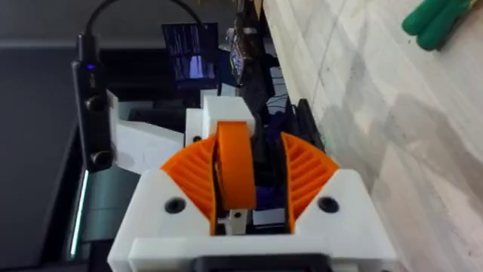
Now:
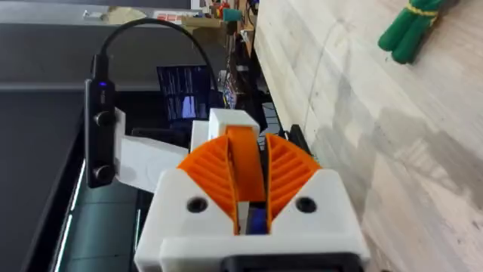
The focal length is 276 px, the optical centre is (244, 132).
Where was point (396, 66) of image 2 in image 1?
[420, 51]
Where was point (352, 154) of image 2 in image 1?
[361, 139]
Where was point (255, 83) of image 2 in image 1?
[263, 46]
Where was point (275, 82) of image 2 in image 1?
[284, 49]
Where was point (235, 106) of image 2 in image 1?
[242, 72]
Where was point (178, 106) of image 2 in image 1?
[185, 66]
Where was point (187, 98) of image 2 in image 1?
[194, 58]
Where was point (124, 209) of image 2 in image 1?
hidden
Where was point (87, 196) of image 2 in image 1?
hidden
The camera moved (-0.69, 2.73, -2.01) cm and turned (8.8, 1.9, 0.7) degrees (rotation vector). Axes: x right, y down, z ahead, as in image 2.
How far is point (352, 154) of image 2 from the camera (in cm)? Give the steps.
In image 1: (361, 139)
Lens distortion: small
Corrected for the turn = (361, 139) rotated by (-8.8, -1.9, -0.7) degrees = (352, 180)
Parallax in y = 180 − 154 = 26 px
Pixels from centre = 180 − 132 = 48 px
Depth = (focal length × move down − pixels from centre × move ahead) / parallax = (276 × 2.73 − 48 × (-2.01)) / 26 = (753.48 − (-96.48)) / 26 = 849.96 / 26 = 32.7 cm
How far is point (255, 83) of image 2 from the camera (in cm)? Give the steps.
In image 1: (263, 46)
Lens distortion: small
Corrected for the turn = (263, 46) rotated by (-8.8, -1.9, -0.7) degrees = (253, 91)
Parallax in y = 91 − 83 = 8 px, too small to triangulate
Depth ≈ 82.9 cm
